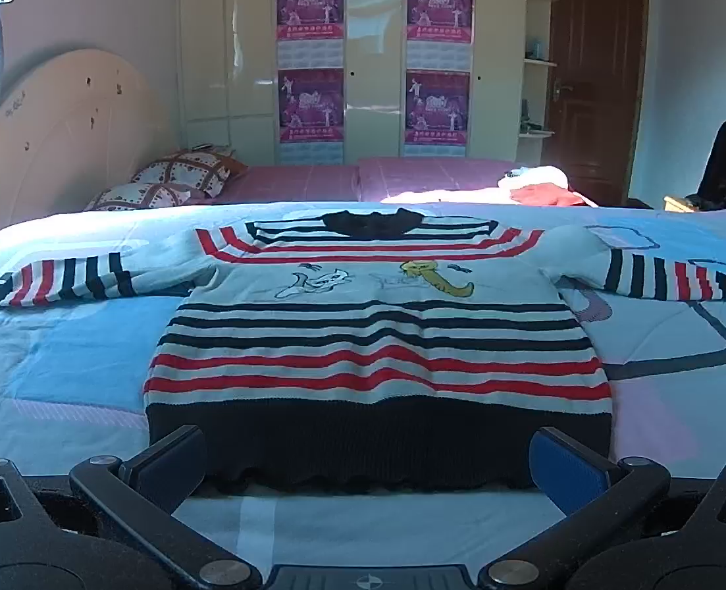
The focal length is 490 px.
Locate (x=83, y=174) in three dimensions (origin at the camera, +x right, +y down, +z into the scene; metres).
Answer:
(-1.031, -0.451, 1.575)

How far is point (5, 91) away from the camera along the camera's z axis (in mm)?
1102

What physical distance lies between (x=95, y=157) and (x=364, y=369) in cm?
171.5

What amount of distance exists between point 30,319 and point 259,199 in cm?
148.7

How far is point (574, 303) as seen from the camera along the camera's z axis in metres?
0.550

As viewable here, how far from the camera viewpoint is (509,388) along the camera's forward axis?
0.401 metres

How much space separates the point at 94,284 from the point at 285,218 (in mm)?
343

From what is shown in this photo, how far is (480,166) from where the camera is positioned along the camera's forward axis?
2.320m

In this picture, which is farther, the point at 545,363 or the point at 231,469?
the point at 545,363

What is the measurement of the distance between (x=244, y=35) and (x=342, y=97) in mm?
709

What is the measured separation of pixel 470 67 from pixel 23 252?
272.7 cm

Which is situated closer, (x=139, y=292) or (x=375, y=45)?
(x=139, y=292)

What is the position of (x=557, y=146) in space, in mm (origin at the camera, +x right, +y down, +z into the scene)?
(1469, -1141, 3440)

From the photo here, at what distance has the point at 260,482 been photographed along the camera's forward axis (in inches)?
12.29

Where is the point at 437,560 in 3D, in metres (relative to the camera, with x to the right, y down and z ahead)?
(0.043, 0.156, 0.258)

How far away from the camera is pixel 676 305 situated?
548 millimetres

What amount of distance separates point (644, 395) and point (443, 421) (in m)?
0.197

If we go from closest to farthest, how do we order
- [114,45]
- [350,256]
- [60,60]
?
[350,256] < [60,60] < [114,45]

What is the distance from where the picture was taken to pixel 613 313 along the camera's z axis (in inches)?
20.83

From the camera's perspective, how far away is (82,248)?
70.5 cm

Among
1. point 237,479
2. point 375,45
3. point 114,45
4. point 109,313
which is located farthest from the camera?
point 375,45

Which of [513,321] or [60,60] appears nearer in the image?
[513,321]

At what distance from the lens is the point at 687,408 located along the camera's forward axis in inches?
14.50
